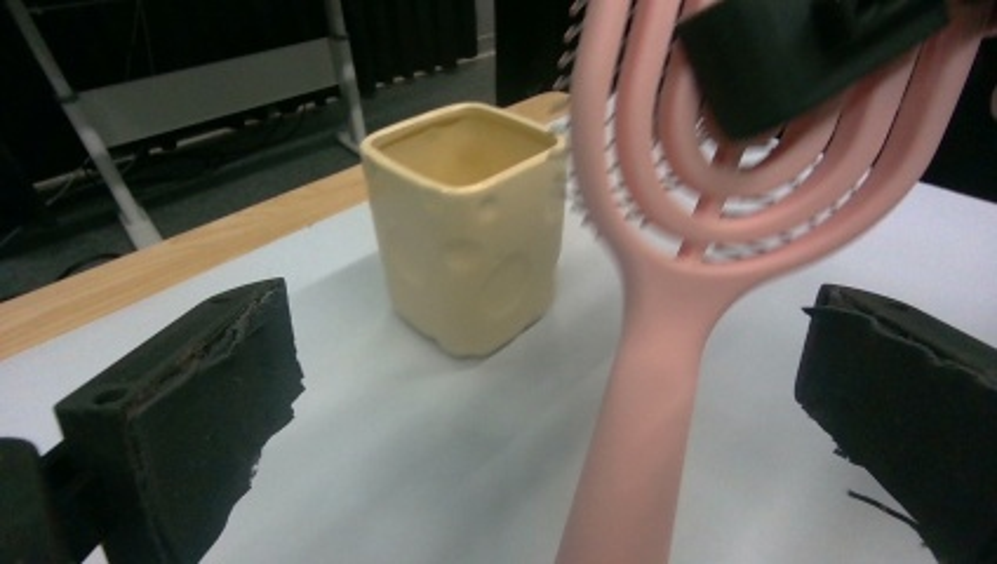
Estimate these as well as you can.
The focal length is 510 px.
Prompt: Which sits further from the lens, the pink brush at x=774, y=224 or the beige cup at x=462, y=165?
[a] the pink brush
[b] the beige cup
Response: [b] the beige cup

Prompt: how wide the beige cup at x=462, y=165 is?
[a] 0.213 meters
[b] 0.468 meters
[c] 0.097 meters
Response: [c] 0.097 meters

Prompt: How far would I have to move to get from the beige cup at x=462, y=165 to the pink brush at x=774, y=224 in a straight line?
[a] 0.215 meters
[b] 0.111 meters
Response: [a] 0.215 meters

